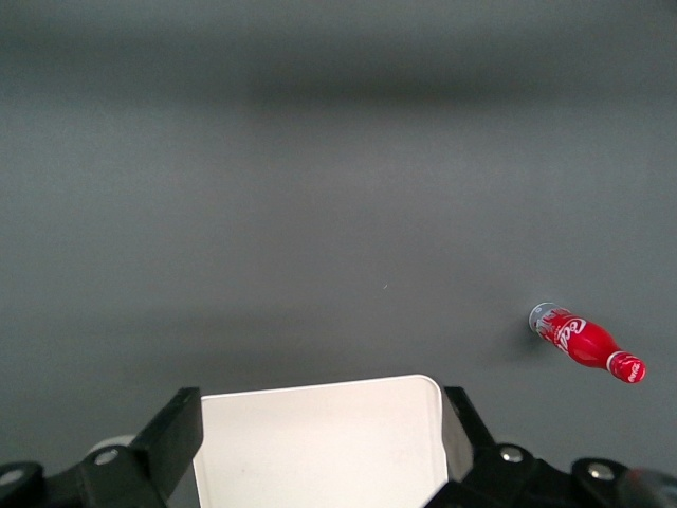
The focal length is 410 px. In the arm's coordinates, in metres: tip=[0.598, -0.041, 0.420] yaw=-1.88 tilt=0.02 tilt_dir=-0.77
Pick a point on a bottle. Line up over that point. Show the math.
Bottle: at (588, 344)
Spot straight below the gripper: (335, 259)
Error right in the picture ≈ 0.291 m
Error up in the picture ≈ -0.089 m
Picture right, in the arm's axes = (cos(yaw), sin(yaw)) = (cos(-1.88), sin(-1.88)) = (-0.304, -0.953)
Picture up, in the arm's axes = (-sin(yaw), cos(yaw)) = (0.953, -0.304)
Move = error right · picture right + error up · picture up = 0.291 · (-0.304, -0.953) + (-0.089) · (0.953, -0.304) = (-0.173, -0.250) m
Goal = tip + move = (0.598, -0.041) + (-0.173, -0.250) = (0.425, -0.291) m
Distance to move = √((-0.173)² + (-0.250)²) = 0.304 m
Already lined up (within 0.02 m)? 0.304 ≥ 0.02, so no
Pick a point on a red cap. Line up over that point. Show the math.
Red cap: at (624, 364)
Spot straight below the gripper: (335, 259)
Error right in the picture ≈ 0.301 m
Error up in the picture ≈ -0.095 m
Picture right, in the arm's axes = (cos(yaw), sin(yaw)) = (cos(-1.88), sin(-1.88)) = (-0.304, -0.953)
Picture up, in the arm's axes = (-sin(yaw), cos(yaw)) = (0.953, -0.304)
Move = error right · picture right + error up · picture up = 0.301 · (-0.304, -0.953) + (-0.095) · (0.953, -0.304) = (-0.182, -0.258) m
Goal = tip + move = (0.598, -0.041) + (-0.182, -0.258) = (0.416, -0.299) m
Distance to move = √((-0.182)² + (-0.258)²) = 0.316 m
Already lined up (within 0.02 m)? 0.316 ≥ 0.02, so no
